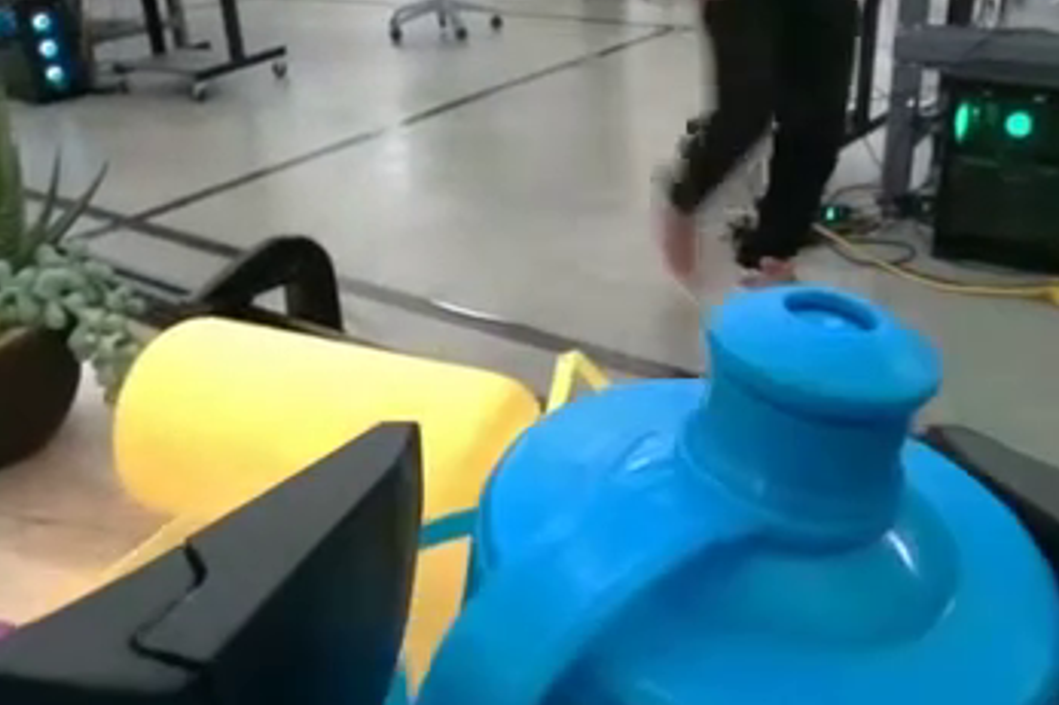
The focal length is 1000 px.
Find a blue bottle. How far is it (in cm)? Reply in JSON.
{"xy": [755, 654], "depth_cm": 6.9}
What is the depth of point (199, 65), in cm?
457.7
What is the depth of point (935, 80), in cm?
286.2
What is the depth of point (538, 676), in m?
0.07
